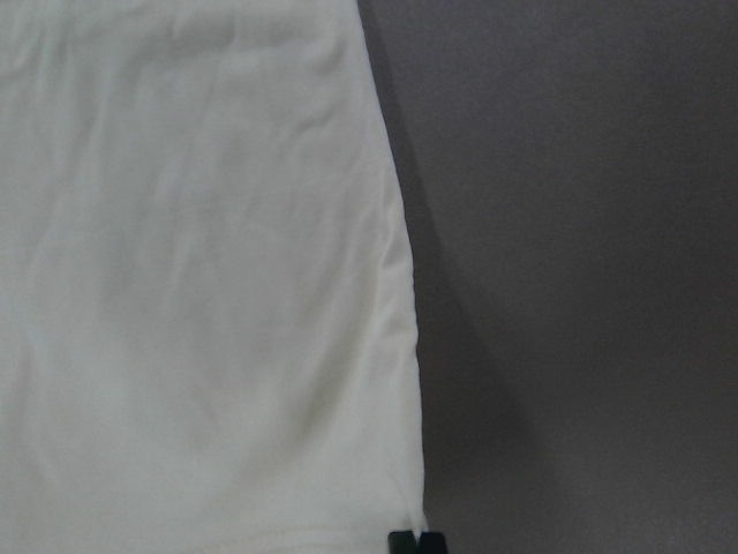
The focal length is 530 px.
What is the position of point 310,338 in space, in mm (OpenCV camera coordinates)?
(-21, 22, 187)

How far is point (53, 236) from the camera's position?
7.68 inches

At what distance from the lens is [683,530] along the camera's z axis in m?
0.178

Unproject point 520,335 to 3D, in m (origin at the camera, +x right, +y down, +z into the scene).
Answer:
(0.051, 0.020, 0.181)

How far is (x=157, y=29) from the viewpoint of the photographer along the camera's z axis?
0.187 meters

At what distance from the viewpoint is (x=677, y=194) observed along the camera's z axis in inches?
6.80

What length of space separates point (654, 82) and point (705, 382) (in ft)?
0.325

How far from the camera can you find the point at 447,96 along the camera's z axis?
179mm

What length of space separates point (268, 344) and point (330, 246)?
0.135ft

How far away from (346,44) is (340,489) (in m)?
0.153

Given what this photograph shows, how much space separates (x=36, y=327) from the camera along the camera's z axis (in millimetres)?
198

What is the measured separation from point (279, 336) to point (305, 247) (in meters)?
0.033

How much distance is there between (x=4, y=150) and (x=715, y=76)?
0.247m

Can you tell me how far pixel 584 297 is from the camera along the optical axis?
0.583ft

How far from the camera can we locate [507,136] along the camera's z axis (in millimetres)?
178

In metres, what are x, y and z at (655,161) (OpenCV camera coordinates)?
(0.092, -0.037, 0.173)

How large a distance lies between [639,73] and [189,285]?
0.167 meters

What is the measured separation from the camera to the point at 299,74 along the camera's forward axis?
182 millimetres
